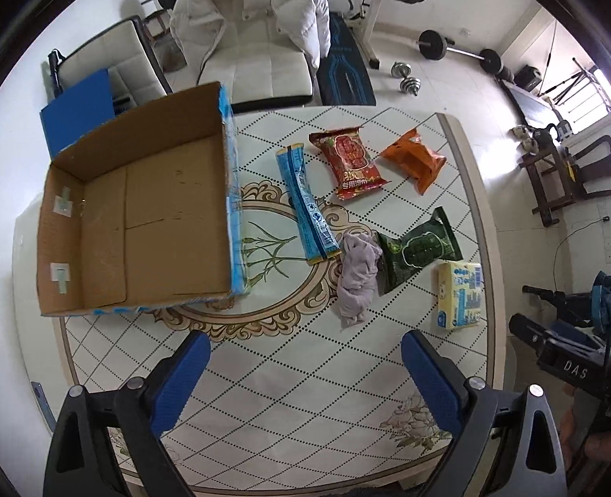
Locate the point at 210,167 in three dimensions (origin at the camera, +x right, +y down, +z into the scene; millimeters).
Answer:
(-136, -117, 318)

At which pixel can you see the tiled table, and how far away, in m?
(311,392), 0.289 m

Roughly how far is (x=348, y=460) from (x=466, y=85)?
230.0 cm

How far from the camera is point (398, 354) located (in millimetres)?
302

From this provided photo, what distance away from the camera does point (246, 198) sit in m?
0.323

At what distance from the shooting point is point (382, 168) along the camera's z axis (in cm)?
34.1

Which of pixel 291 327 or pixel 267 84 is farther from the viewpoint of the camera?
pixel 267 84

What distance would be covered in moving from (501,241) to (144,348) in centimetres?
164.5

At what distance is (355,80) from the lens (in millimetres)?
1043

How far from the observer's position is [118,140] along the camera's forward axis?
10.04 inches

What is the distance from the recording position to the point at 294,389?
288 millimetres

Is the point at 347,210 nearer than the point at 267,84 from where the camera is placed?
Yes

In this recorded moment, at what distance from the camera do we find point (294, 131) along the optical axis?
0.343m

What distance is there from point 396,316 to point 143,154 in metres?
0.458

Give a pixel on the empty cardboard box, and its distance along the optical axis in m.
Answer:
(143,213), 0.305 m

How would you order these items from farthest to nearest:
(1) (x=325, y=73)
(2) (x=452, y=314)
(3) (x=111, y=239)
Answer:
1. (1) (x=325, y=73)
2. (3) (x=111, y=239)
3. (2) (x=452, y=314)

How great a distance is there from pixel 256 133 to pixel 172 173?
141mm

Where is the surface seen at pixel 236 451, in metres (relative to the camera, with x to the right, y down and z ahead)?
(-0.105, 0.308, 0.266)

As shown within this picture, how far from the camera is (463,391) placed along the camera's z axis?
64mm

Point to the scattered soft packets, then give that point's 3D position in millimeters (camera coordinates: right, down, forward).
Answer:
[417,250], at (139, 1, 281)
